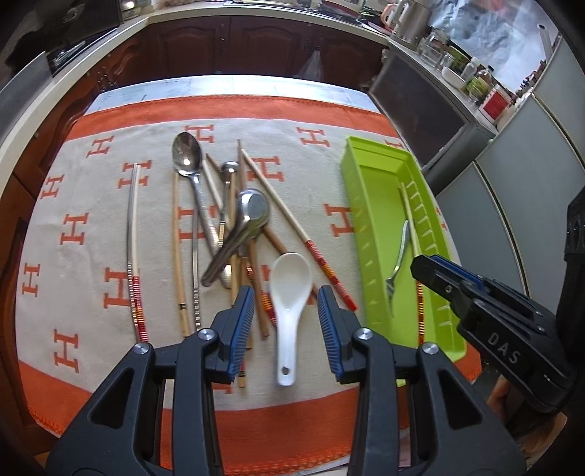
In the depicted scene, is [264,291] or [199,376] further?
[264,291]

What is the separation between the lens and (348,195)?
0.283 meters

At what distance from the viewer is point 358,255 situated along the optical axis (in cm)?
25.0

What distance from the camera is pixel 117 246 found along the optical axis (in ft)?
0.644

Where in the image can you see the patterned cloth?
[84, 205]

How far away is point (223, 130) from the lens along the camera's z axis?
30.2 centimetres

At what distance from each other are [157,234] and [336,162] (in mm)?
257

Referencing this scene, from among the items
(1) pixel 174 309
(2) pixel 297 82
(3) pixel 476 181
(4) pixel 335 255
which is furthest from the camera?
(3) pixel 476 181

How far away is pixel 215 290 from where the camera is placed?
203 mm

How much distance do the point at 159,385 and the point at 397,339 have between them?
23.8cm

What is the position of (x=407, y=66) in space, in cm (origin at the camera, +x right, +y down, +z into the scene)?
(51.7, -70.1, 66.7)

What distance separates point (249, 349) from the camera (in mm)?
184

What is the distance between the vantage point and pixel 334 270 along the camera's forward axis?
23.7 cm

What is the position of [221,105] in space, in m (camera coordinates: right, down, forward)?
(-0.111, -0.211, 0.330)

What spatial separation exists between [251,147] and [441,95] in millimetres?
757

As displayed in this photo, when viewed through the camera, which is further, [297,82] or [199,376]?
[297,82]

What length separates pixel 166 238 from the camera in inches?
8.44

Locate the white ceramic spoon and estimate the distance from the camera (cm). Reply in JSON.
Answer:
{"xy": [291, 289], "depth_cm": 20.9}

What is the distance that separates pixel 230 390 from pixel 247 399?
17mm
